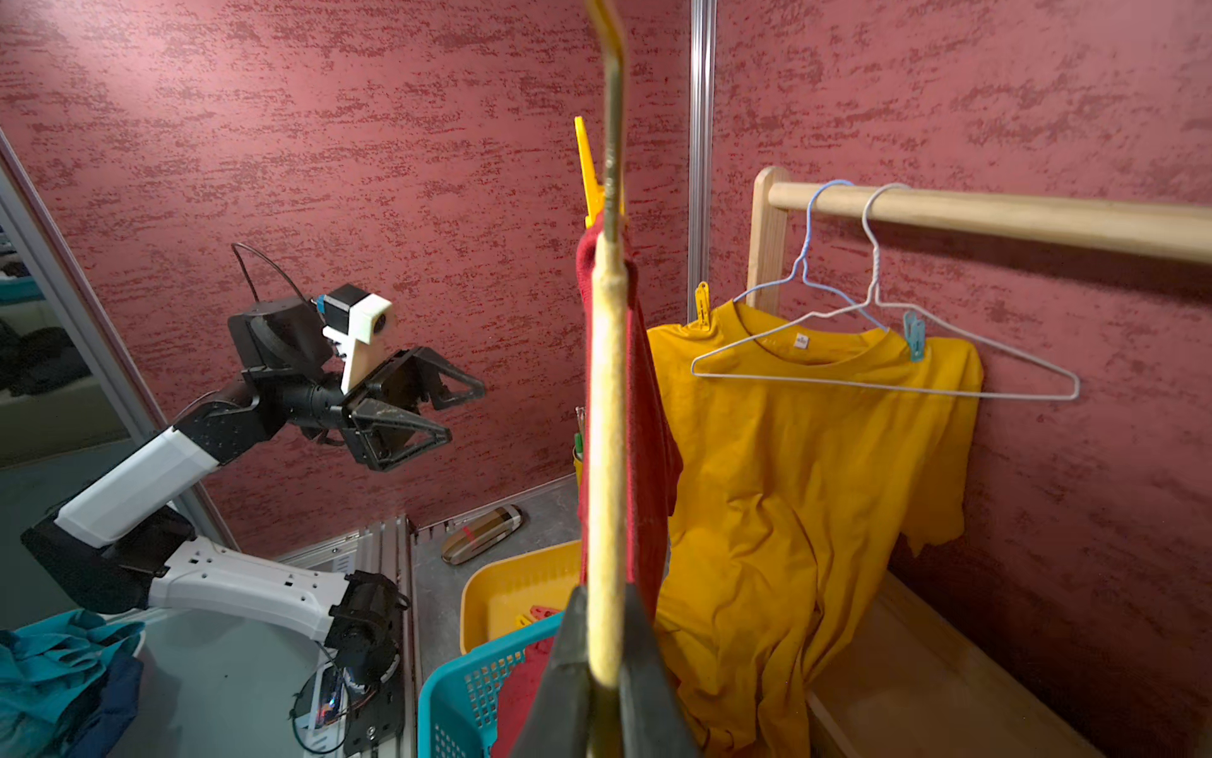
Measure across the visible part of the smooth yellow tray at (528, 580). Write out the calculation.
Actual span ≈ 8.7 cm
Opposite edges: (504, 560), (527, 611)
Span in pixels = √((527 - 504)² + (611 - 560)²) = 56 px
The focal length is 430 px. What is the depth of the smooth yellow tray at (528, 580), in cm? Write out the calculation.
Depth = focal length · actual span / span in pixels = 430 · 8.7 / 56 = 66.8 cm
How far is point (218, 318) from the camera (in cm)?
65.3
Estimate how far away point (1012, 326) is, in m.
0.47
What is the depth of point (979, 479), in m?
0.54
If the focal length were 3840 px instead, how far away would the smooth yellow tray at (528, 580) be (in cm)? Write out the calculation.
Depth = focal length · actual span / span in pixels = 3840 · 8.7 / 56 = 596.6 cm
